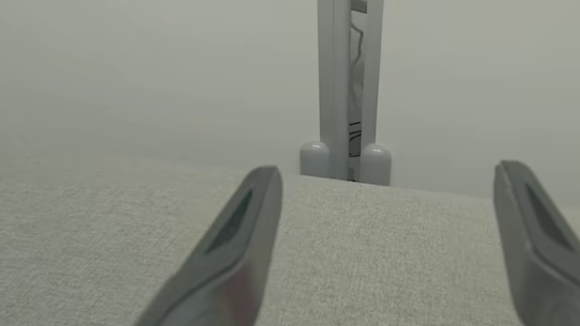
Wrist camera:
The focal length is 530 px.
camera range to pixel column 168, row 241 - 30.6 centimetres
distance from camera to pixel column 256, row 260 - 9.1 centimetres
depth reading for pixel column 470, row 150 - 60.0 centimetres
depth reading for pixel column 432, row 105 - 58.9 centimetres
est. distance pixel column 432, row 105 to pixel column 108, row 132 - 41.9 centimetres
3D distance between pixel column 467, row 230 and pixel column 386, row 107 - 32.4 centimetres
